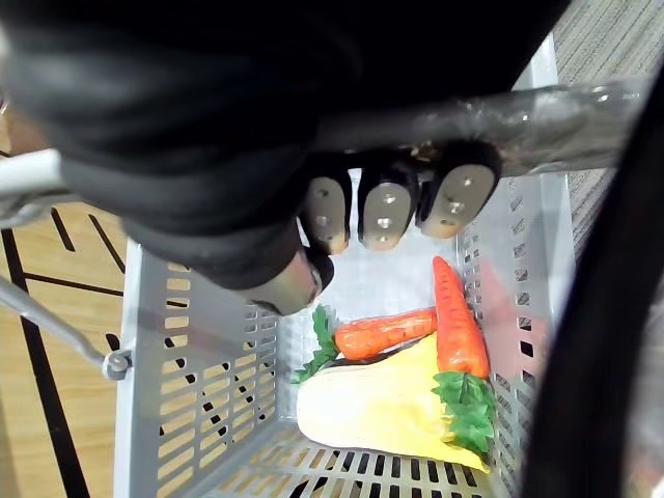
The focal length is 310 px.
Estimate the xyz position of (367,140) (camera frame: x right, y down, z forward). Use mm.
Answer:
(10, -28, 74)

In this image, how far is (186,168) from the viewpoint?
4.9 cm

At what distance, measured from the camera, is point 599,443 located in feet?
0.365

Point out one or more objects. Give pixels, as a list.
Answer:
- pale yellow leafy vegetable (385,410)
- grey plastic basket (198,394)

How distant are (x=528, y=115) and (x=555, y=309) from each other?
0.088 m

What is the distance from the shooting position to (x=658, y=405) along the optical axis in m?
0.136

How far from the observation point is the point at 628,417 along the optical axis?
0.117 m

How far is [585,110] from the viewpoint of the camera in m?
0.070

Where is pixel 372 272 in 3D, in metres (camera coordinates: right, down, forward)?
(0.051, 0.012, 0.328)

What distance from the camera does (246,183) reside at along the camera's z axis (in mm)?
54

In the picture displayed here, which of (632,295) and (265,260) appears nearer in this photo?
(265,260)

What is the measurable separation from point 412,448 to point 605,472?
146 millimetres

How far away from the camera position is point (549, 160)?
79 mm

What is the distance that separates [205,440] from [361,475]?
0.120 meters

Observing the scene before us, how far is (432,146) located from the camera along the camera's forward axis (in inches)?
2.96

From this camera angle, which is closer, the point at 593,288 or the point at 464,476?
the point at 593,288

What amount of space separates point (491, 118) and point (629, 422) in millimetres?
130

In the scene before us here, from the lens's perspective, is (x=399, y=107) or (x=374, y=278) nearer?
(x=399, y=107)
